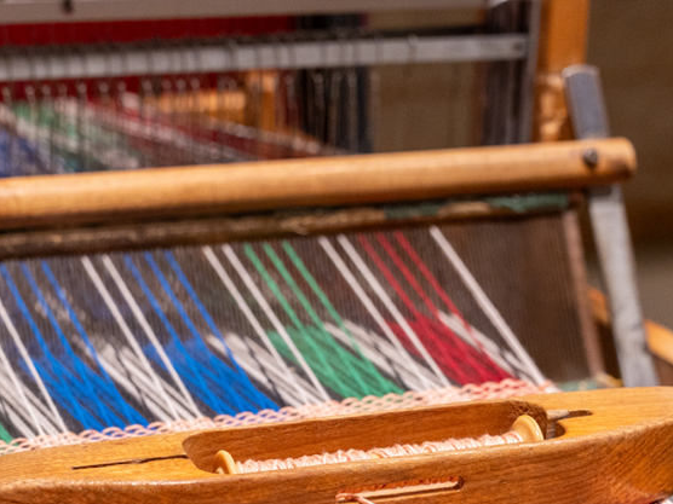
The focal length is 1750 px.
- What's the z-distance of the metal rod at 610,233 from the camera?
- ~25.5 inches.
